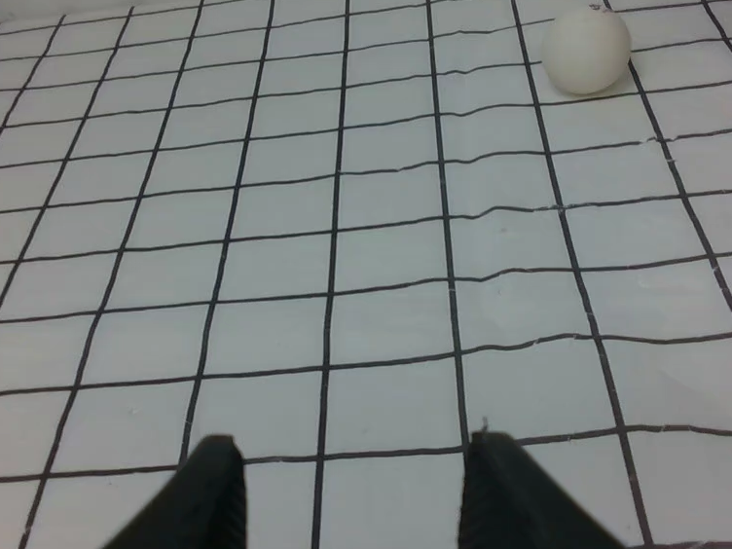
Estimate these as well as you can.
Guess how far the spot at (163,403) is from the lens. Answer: About 0.292 meters.
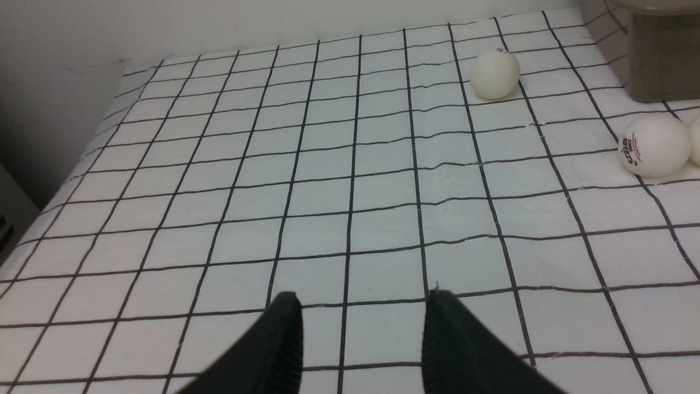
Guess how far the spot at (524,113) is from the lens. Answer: About 0.393 meters.
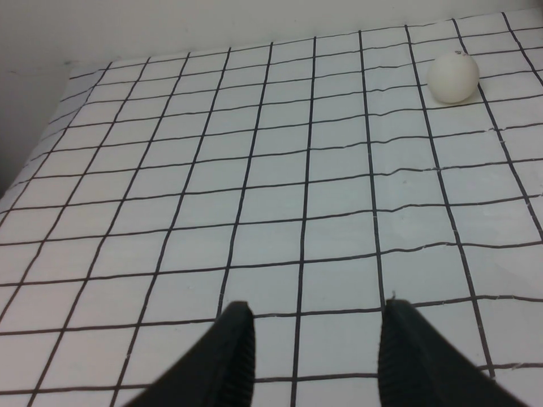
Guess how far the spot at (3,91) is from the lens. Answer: About 0.599 meters.
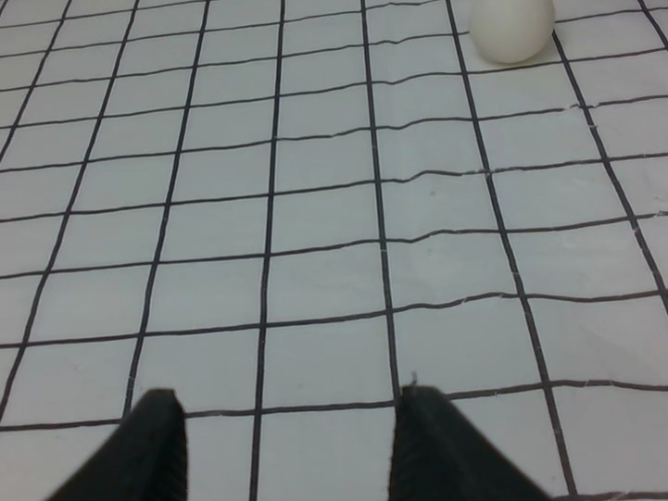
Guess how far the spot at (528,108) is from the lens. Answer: About 0.388 meters.
